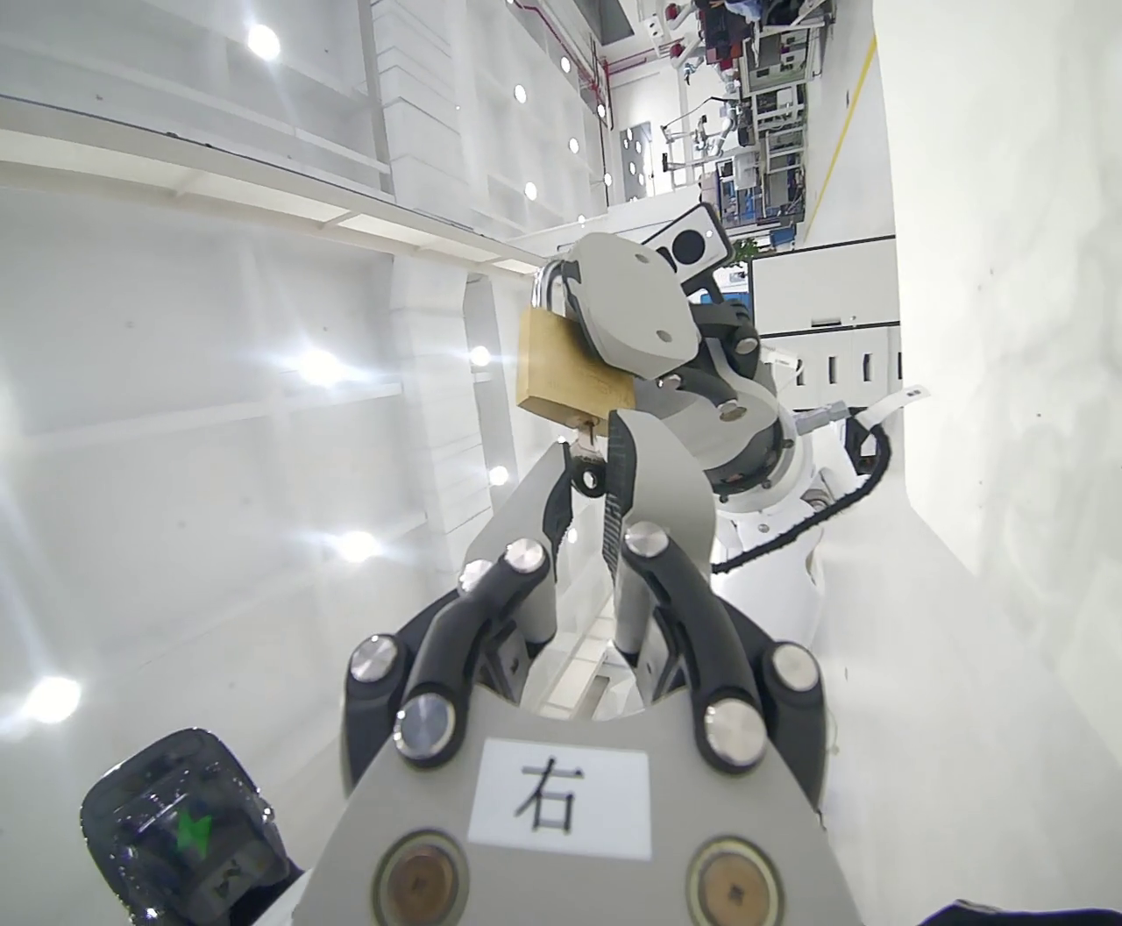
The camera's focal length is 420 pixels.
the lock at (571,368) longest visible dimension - 47 mm
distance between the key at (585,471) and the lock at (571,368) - 38 mm
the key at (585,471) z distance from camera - 148 mm
